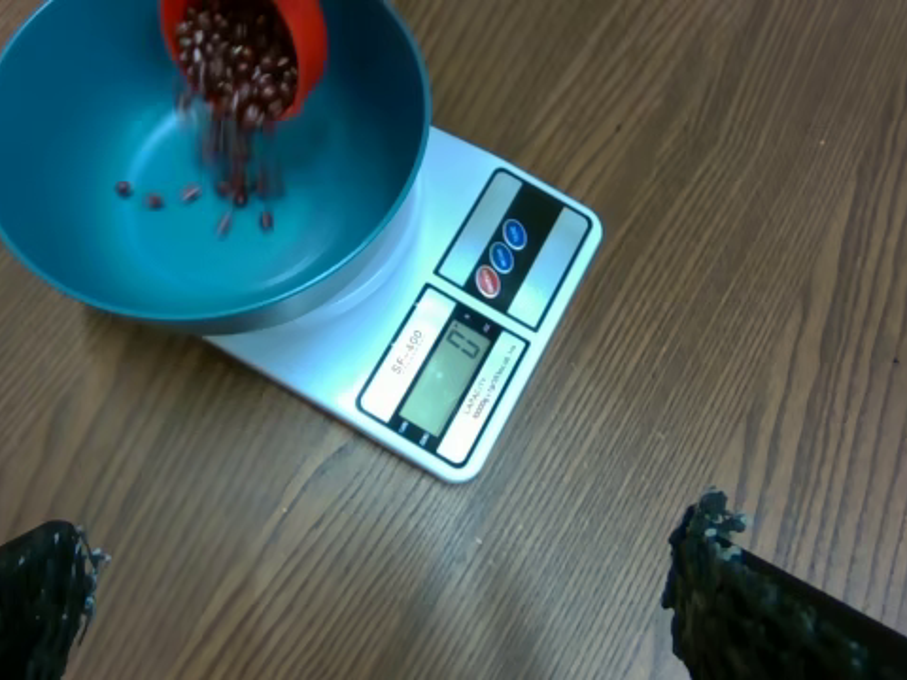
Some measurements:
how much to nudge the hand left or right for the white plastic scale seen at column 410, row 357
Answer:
0.5 in right
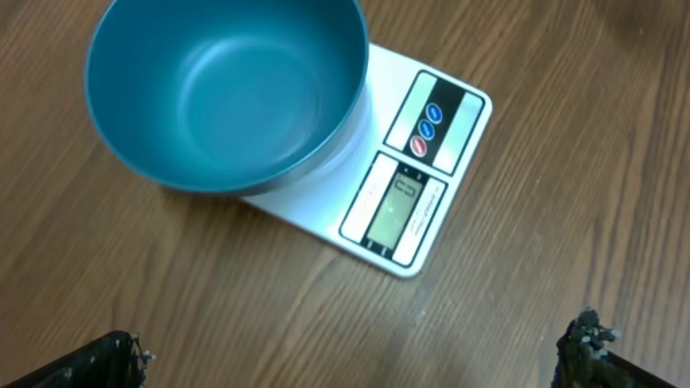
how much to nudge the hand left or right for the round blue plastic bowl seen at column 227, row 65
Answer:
3.6 in left
